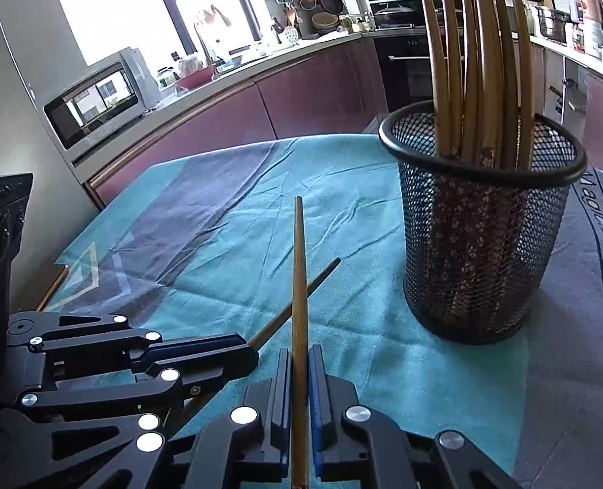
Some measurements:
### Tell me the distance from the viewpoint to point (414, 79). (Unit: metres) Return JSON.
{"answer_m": 1.910}

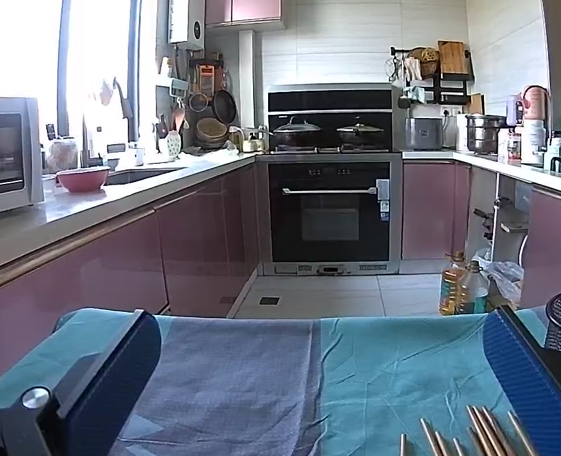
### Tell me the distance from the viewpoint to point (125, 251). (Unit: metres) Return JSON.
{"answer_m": 0.982}

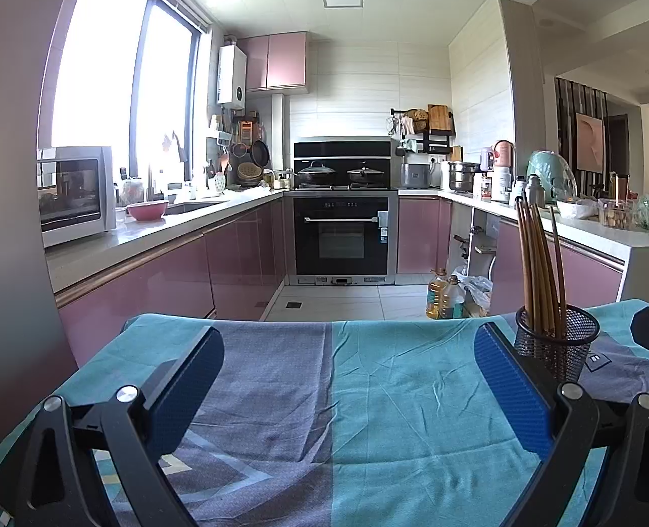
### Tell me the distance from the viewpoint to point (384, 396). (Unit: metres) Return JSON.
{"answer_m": 0.299}

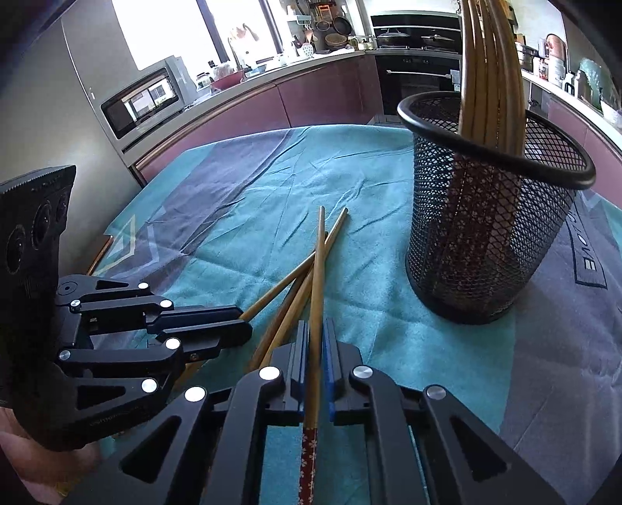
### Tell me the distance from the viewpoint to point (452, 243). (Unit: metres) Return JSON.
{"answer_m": 0.087}

